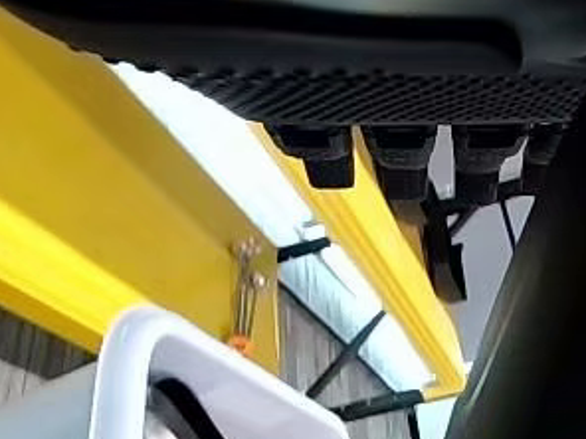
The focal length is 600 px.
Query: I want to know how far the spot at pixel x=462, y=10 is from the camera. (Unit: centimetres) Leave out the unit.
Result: 5
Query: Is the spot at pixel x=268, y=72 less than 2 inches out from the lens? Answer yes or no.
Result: No
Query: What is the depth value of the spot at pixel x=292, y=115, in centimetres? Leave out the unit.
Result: 8
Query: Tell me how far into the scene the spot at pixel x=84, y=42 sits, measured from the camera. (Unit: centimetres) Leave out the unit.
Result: 7
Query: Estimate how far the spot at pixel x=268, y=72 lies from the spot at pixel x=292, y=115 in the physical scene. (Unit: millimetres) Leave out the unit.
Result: 16
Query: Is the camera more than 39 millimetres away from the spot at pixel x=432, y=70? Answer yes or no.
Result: Yes
